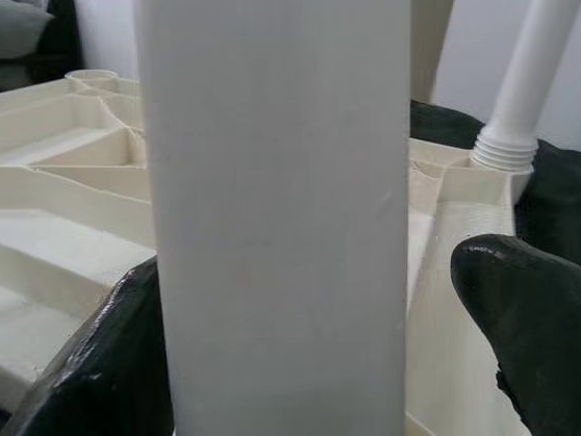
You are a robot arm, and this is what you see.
Q: Judging from the image, how far is the point at (x=400, y=99) from the point at (x=376, y=277), in inches? A rough figure will do. Reply in plain English.
A: Approximately 1 inch.
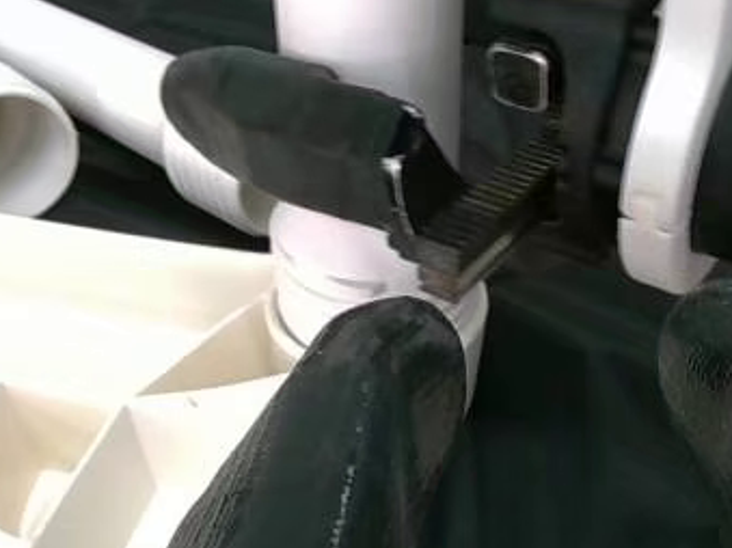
Q: Judging from the image, how far is the point at (x=9, y=285) from the point at (x=463, y=199), in inches? A rough figure will do. Reply in plain English.
A: Approximately 6 inches.
